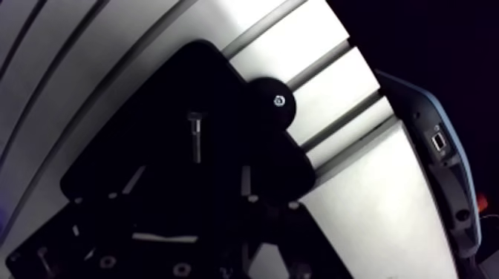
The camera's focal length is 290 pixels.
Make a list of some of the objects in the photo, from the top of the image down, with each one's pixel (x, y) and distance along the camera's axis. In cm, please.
1. silver metal bolt: [279, 101], 20.7 cm
2. silver metal bolt: [195, 118], 20.1 cm
3. black plastic part: [428, 125], 21.5 cm
4. orange object: [482, 202], 24.9 cm
5. silver metal bolt: [106, 262], 8.0 cm

